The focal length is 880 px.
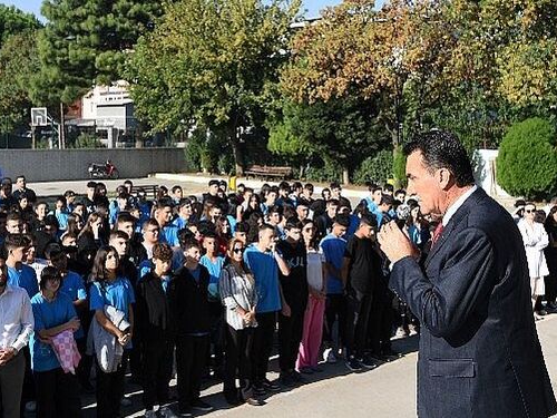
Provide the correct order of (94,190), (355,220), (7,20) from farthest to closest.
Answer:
(7,20)
(94,190)
(355,220)

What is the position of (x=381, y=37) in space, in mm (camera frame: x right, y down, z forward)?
(3550, -5910, 30330)

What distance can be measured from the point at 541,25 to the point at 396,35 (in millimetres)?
4923

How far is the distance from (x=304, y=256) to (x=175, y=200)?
5738 mm

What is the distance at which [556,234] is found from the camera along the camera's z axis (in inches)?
513

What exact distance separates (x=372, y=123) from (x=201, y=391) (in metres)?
26.5

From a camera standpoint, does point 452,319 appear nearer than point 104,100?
Yes

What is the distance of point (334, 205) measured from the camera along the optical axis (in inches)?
515

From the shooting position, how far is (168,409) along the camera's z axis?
8.06m

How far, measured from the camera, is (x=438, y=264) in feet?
10.2

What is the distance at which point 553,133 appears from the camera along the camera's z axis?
29184 millimetres

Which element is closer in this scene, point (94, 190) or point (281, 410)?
point (281, 410)

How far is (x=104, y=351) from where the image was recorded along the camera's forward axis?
7.49 meters

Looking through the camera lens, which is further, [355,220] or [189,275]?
[355,220]

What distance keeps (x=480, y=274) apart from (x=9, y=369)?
5009 millimetres

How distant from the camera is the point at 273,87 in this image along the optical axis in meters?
36.6

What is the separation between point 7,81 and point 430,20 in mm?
35654

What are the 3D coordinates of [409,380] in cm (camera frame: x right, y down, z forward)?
(140, 183, 939)

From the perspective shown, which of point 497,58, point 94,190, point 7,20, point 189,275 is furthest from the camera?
point 7,20

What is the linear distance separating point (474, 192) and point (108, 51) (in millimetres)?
44638

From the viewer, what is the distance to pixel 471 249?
9.89 ft

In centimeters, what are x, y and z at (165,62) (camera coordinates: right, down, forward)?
(-495, -638, 3855)

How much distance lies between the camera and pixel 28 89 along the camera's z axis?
2112 inches
